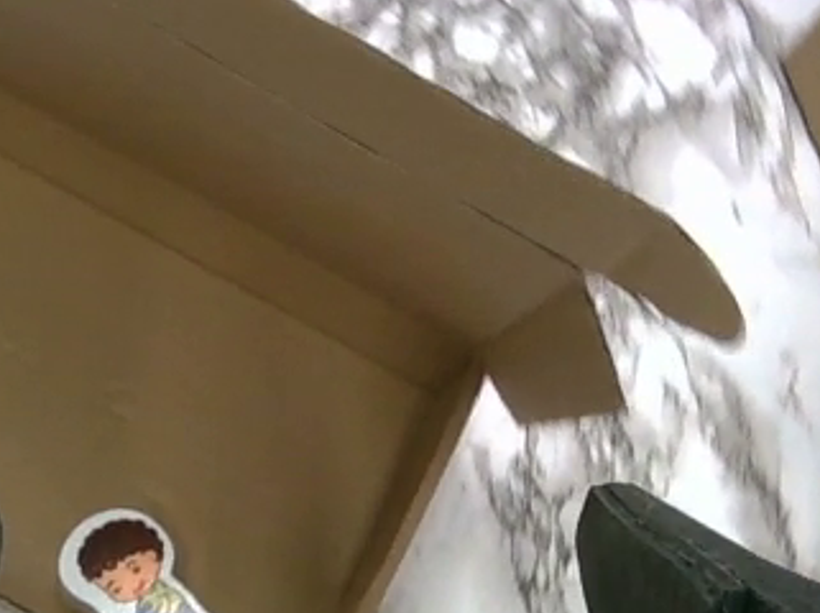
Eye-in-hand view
(1) Which half of the picture would contain the small cartoon-boy sticker at (136,591), right or left, after a flip that keeps the left and right edges where they are?
Solution: left
(2) Could the gripper sweep through the whole left half of the photo and hit the small cartoon-boy sticker at (136,591)?
Solution: yes
(3) For the box at (21,338) to come early in a sideways sweep across the picture, which side should the sweep start on, right or left?
Solution: left
